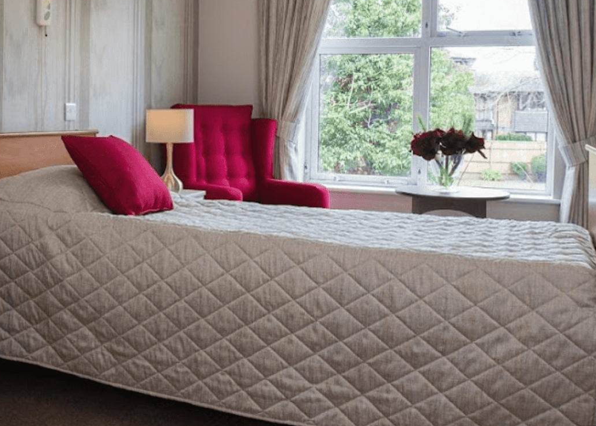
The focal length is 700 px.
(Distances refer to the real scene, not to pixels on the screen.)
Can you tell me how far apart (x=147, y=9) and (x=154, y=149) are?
857 millimetres

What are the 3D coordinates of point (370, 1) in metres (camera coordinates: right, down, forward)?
(0.48, -1.43, 4.62)

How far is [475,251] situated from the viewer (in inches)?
87.2

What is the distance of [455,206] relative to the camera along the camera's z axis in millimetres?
3718

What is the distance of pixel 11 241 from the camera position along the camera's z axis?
7.94 ft

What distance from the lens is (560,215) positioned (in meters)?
4.25

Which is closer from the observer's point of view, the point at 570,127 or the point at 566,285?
the point at 566,285

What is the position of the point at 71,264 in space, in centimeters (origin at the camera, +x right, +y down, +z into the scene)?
(-77, 17, 235)

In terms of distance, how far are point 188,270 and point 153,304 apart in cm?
16

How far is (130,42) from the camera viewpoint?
154 inches

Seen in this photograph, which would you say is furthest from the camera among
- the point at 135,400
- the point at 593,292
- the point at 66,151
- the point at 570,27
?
the point at 570,27

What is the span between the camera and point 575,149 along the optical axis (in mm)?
4127

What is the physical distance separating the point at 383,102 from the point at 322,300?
2828 mm

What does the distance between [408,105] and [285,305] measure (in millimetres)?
2807

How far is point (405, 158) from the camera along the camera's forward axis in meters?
4.71

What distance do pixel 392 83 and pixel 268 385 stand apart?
293 centimetres

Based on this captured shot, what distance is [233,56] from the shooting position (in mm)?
4718

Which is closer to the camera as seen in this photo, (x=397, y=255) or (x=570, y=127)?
(x=397, y=255)

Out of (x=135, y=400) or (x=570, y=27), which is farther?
(x=570, y=27)

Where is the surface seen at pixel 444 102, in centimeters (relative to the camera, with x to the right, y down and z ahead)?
(94, -73, 457)

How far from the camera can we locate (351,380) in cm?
209

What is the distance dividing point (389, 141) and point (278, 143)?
75cm

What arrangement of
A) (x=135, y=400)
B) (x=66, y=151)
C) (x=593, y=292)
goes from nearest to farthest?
(x=593, y=292) → (x=135, y=400) → (x=66, y=151)
